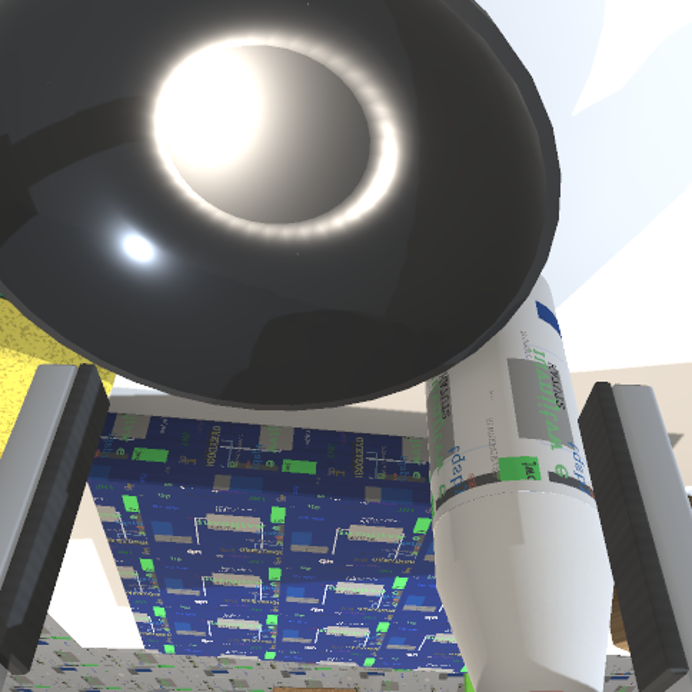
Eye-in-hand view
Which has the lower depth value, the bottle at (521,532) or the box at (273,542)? bottle
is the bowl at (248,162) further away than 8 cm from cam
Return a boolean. True
